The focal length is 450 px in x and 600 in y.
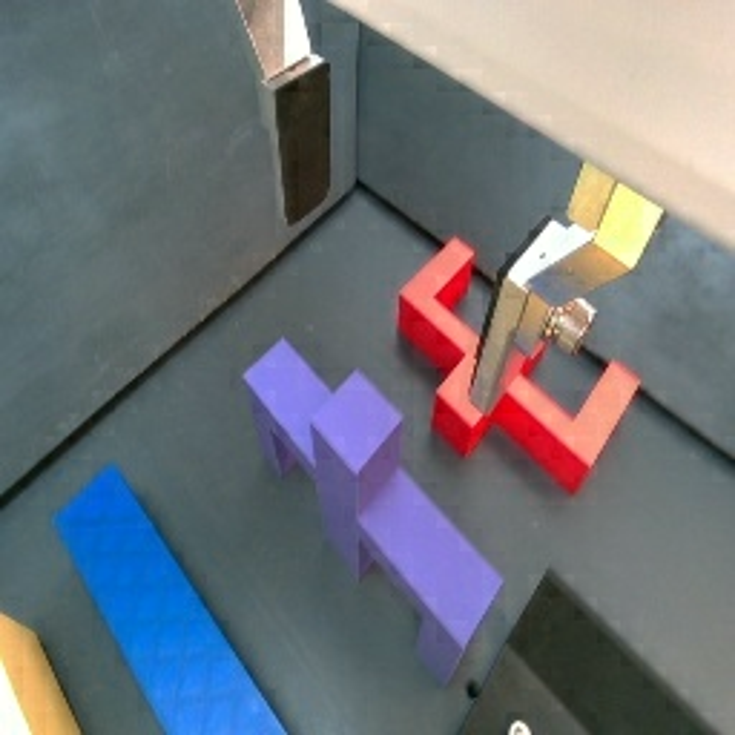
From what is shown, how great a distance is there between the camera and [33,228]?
292 millimetres

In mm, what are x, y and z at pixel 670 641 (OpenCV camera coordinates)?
(174, 114, 249)

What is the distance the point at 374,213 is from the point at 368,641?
284 millimetres

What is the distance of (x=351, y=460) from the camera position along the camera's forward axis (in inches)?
7.53

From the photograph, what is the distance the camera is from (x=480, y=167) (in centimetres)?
37.5

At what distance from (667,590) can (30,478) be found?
1.339 feet

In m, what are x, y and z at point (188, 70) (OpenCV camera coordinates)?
(-0.132, -0.174, 0.345)

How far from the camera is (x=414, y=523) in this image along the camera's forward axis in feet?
0.695

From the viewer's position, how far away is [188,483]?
299 millimetres

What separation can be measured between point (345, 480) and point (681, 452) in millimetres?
247

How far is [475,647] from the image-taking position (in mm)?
249

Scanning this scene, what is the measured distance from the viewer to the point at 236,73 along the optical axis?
0.366 m

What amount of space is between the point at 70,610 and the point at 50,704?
2.03 inches

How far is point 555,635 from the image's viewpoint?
0.754 ft

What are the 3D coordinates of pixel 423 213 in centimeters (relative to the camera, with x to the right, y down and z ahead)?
(5.8, -10.5, 40.3)

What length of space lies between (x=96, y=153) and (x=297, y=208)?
219mm

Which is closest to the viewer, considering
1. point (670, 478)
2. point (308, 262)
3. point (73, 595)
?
point (73, 595)

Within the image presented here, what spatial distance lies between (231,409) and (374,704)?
0.175 metres

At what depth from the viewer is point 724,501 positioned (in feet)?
0.939

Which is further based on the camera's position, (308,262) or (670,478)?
(308,262)

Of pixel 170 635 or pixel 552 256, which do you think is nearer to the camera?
pixel 552 256

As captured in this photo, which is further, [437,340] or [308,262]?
[308,262]

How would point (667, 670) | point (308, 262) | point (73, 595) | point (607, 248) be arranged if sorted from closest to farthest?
point (607, 248) < point (667, 670) < point (73, 595) < point (308, 262)
